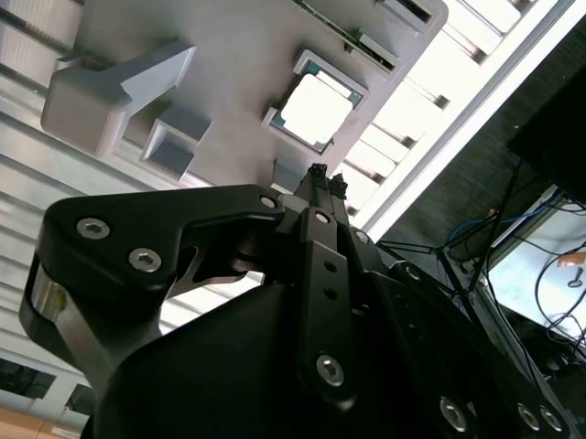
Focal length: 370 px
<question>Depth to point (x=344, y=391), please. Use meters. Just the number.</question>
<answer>0.061</answer>
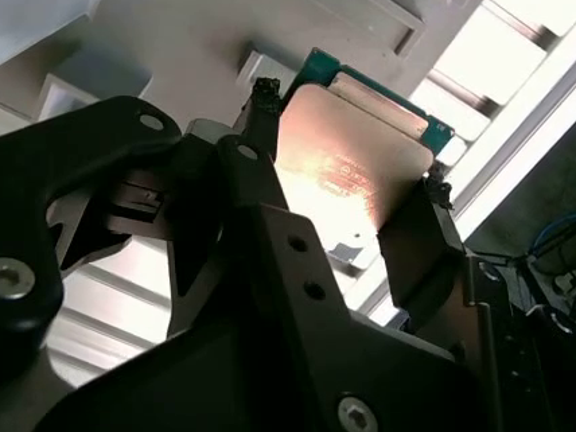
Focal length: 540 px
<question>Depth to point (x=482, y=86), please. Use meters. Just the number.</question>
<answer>0.253</answer>
